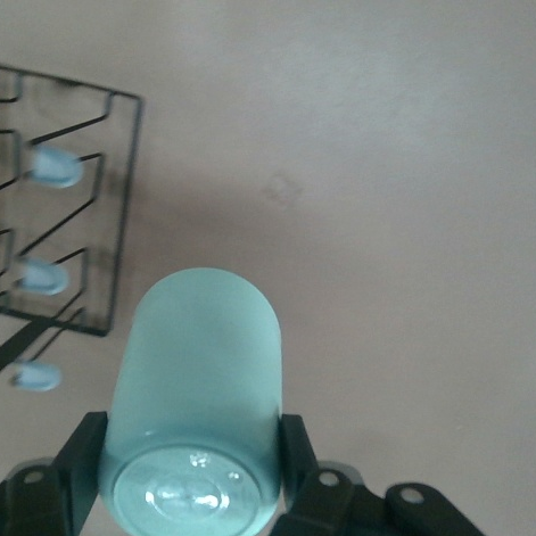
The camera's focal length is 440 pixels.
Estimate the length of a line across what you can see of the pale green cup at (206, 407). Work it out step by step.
Actual size ≈ 5.7 cm
Endpoints: (112, 405), (280, 409)
Size in pixels = √((280 − 112)² + (409 − 405)²) = 168 px
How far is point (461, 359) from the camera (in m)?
0.423
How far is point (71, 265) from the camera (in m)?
0.421
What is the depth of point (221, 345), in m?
0.156
